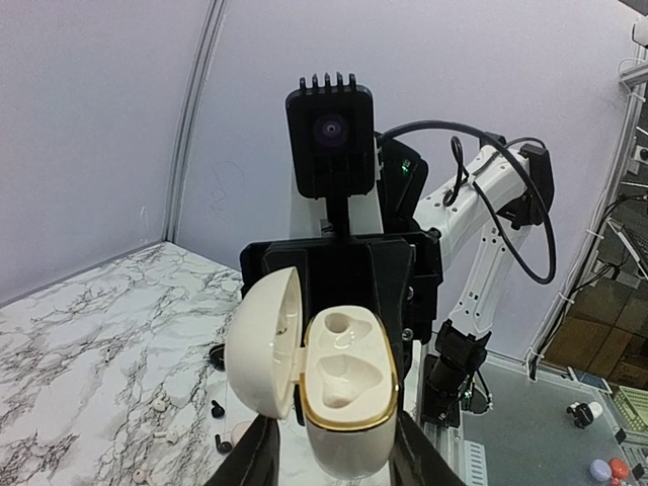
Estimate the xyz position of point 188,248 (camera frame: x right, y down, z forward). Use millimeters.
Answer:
(-405, -3, 923)

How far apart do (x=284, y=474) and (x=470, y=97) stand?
73.0 centimetres

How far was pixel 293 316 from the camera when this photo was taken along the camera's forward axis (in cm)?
9.3

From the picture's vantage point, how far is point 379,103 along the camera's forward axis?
0.679 meters

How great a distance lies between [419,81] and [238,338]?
0.711 metres

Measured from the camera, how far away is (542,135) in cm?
59.4

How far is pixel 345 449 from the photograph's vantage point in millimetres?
66

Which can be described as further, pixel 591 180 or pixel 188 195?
pixel 188 195

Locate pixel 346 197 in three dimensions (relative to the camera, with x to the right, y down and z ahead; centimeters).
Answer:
(0.8, -2.7, 17.5)

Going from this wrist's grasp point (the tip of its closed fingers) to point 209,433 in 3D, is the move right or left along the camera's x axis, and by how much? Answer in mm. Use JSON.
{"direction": "left", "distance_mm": 154}

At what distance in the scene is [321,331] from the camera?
0.290 feet

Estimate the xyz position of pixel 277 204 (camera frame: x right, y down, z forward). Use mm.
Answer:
(-126, -109, 807)

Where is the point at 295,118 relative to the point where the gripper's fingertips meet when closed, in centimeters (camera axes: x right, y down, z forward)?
(-1.6, -10.8, 4.2)

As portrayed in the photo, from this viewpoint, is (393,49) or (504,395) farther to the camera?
(393,49)

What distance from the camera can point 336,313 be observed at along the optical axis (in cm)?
9.5

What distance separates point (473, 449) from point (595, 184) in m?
0.592

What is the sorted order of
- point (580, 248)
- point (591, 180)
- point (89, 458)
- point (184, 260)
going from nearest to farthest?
1. point (89, 458)
2. point (591, 180)
3. point (580, 248)
4. point (184, 260)

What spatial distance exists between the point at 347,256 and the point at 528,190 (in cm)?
33.2

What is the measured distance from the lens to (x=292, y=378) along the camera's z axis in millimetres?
79

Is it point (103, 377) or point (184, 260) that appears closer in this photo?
point (103, 377)

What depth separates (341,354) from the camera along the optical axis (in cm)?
7.9

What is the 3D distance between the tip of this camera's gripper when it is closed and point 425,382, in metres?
0.547

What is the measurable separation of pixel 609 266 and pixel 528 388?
33.6 cm

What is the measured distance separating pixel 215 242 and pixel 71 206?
40.4cm

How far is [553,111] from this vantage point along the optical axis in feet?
1.881

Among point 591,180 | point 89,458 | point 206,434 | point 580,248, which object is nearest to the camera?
point 89,458

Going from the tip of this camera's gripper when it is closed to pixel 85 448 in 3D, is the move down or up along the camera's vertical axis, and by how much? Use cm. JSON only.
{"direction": "down", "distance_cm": 17.6}
